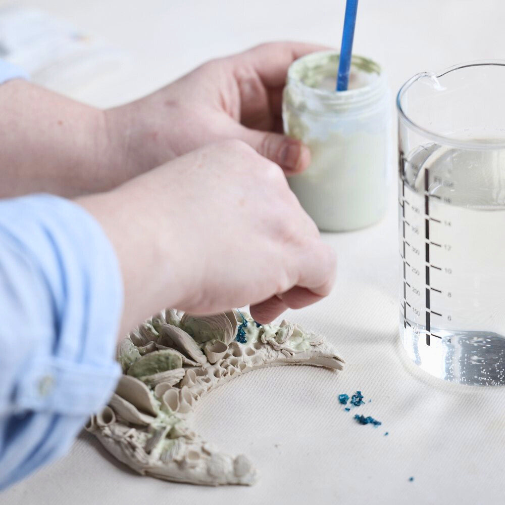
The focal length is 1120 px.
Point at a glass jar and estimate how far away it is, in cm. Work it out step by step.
Location: (340, 140)
Edges: (329, 51), (350, 228)
Apparent size = sqrt((350 - 329)^2 + (228 - 51)^2) = 178 px
Physical size: about 9.3 cm
Depth = focal length * physical size / apparent size = 1120 * 9.3 / 178 = 58.5 cm
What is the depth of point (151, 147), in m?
0.581
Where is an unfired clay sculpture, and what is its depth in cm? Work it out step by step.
Location: (183, 379)
Edges: (108, 450), (284, 321)
Apparent size = sqrt((284 - 108)^2 + (450 - 321)^2) = 218 px
Physical size: about 9.4 cm
Depth = focal length * physical size / apparent size = 1120 * 9.4 / 218 = 48.3 cm
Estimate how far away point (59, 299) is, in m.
0.371
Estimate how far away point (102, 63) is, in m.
0.745
